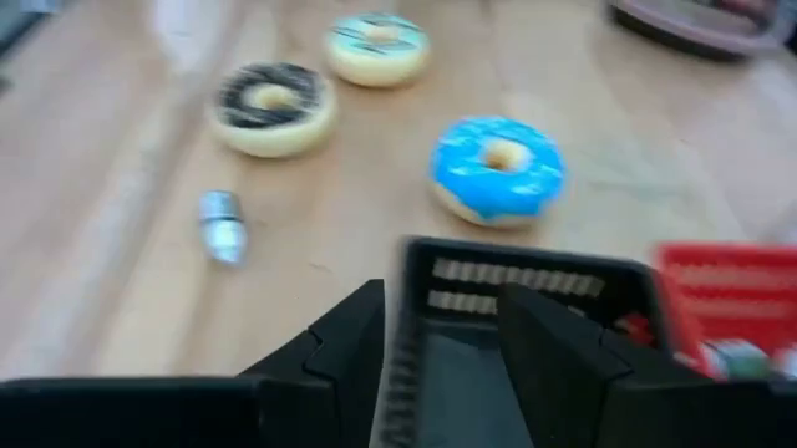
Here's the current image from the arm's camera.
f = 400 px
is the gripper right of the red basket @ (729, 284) Nope.
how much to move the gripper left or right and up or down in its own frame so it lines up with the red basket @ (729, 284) The gripper should go 15.3 cm to the right and 4.1 cm down.
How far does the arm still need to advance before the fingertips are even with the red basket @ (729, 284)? 7.9 cm ahead.
